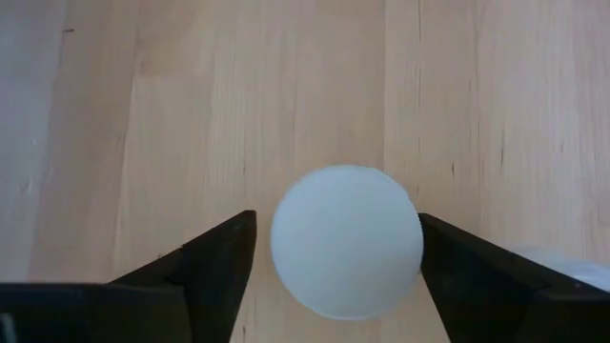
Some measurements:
Prompt: Relative to the gripper's current aim, how far over and up or down is the cap @ (x=347, y=241)?
Response: 4 mm right and 4 mm down to line up with the cap @ (x=347, y=241).

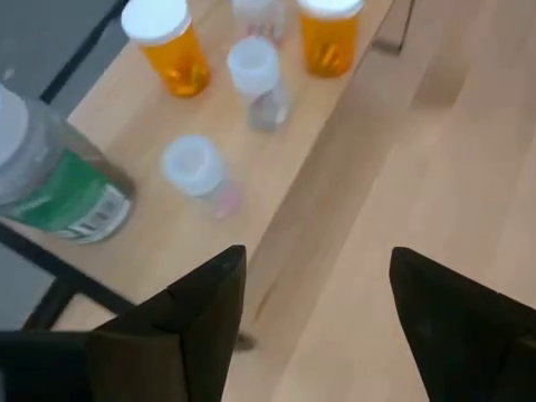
Prompt: Relative to the gripper's current aim, how far over and up or down is the large white-capped bottle?
Response: 136 mm left and 14 mm up to line up with the large white-capped bottle.

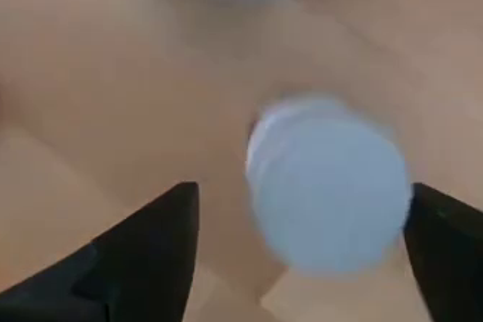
Prompt: Relative to the gripper's current aim, how far over and up or down is the small white-capped bottle @ (x=327, y=186)?
Response: 2 mm right and 13 mm up to line up with the small white-capped bottle @ (x=327, y=186).

